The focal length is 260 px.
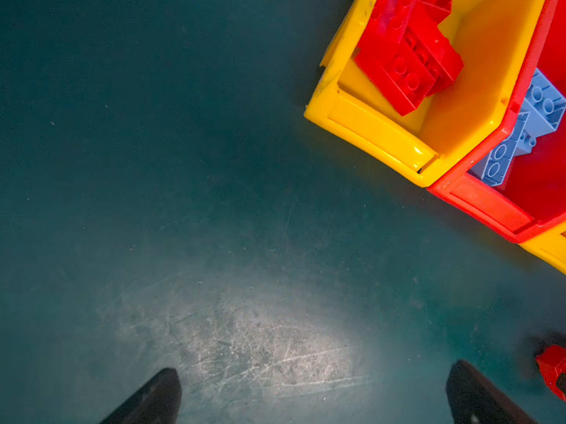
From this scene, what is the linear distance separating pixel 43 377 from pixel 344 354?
0.227 metres

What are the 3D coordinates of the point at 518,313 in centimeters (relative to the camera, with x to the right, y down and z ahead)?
(27.6, 11.0, 27.8)

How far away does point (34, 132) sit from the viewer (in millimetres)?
192

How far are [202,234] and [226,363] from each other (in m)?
0.100

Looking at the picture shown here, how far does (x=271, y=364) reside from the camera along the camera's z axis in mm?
225

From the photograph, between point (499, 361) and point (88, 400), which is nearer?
point (88, 400)

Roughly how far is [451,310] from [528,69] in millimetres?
210

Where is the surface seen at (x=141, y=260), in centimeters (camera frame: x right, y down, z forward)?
(-10.2, 3.4, 20.5)

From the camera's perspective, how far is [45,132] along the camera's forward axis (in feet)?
0.633

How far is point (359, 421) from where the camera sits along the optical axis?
9.56 inches

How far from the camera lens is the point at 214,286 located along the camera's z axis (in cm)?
21.5

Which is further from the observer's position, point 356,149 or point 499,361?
point 499,361

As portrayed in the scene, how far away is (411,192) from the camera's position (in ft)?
0.807

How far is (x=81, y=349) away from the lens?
200 mm

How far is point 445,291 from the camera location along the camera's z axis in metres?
0.257

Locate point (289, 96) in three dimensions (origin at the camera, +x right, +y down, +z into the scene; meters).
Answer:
(0.007, -0.088, 0.221)

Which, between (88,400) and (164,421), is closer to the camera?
(164,421)

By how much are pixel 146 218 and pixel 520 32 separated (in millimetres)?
294

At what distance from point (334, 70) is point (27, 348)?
0.267 meters

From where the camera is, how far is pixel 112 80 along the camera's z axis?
199mm

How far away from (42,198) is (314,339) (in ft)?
0.730

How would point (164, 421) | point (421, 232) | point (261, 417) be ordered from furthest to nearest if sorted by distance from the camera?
point (421, 232) → point (261, 417) → point (164, 421)

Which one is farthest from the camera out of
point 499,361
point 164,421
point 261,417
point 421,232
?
point 499,361
